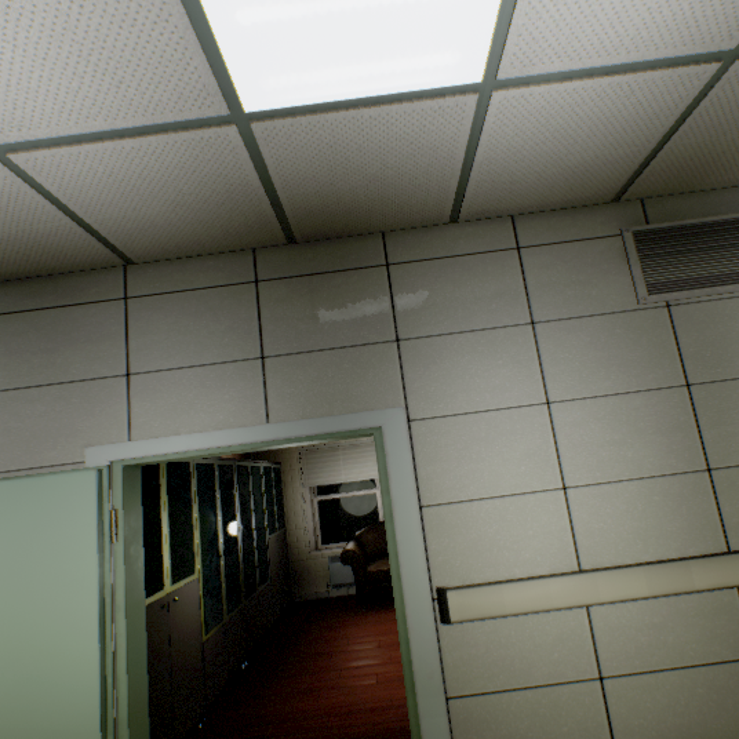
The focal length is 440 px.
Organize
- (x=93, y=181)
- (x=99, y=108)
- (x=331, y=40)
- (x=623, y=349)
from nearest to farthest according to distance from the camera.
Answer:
(x=331, y=40) → (x=99, y=108) → (x=93, y=181) → (x=623, y=349)

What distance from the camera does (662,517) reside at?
2.35 meters

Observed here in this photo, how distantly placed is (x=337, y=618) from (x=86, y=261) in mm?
5187

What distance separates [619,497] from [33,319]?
3.63m

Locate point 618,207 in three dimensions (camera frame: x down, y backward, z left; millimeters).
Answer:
(-1002, -2793, -1557)

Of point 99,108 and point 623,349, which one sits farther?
point 623,349

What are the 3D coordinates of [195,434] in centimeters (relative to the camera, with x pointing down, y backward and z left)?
(39, -255, 101)

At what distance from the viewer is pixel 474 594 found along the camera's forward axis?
2.25 meters

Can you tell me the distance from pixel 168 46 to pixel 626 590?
10.1 ft

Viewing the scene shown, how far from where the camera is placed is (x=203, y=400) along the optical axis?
262 cm

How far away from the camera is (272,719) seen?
3.41 meters

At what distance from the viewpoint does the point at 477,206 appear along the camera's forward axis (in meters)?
2.64

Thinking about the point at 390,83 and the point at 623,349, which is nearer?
the point at 390,83

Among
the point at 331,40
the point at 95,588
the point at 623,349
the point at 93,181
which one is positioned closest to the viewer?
the point at 331,40

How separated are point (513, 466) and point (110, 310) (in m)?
2.59

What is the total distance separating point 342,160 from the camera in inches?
84.6

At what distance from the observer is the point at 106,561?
7.86 ft

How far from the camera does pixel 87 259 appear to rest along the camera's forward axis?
2.71 metres

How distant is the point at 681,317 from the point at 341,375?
6.74 ft

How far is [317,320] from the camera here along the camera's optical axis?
2.71 m

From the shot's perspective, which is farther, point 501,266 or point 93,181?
point 501,266

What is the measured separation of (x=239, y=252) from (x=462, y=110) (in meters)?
1.55

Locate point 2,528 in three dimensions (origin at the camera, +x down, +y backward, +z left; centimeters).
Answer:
(86, -236, 197)
